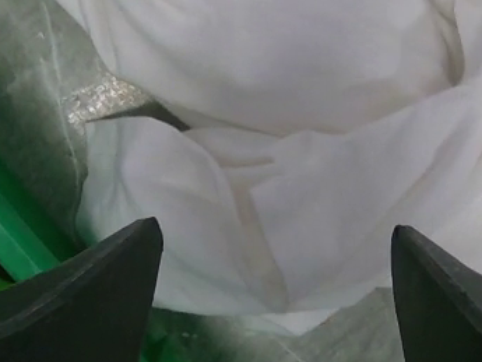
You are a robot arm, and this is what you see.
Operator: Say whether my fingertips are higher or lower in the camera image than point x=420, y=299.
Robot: higher
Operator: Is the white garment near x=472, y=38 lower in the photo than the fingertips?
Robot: no
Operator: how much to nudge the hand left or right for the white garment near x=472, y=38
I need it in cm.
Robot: right 7.4 centimetres
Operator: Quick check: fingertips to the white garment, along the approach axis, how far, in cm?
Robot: 9.7 centimetres
